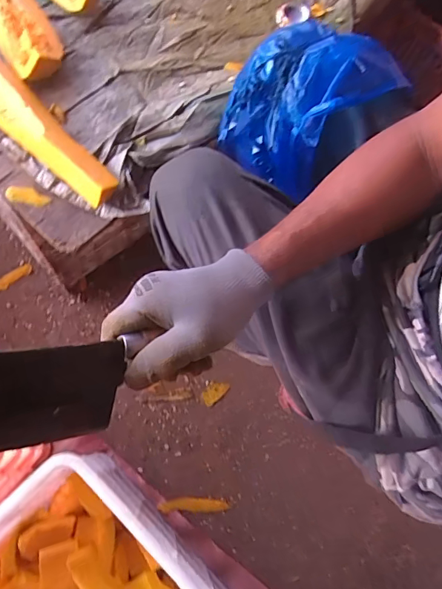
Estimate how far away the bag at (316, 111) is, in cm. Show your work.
Endpoints: (231, 159), (377, 41)
Actual span ≈ 25.1 cm
Span in the image = √((377 - 231)² + (159 - 41)²) = 188 px
Focal length ≈ 430 px
Distance from the camera = focal length · actual span / span in the image = 430 · 25.1 / 188 = 57.4 cm
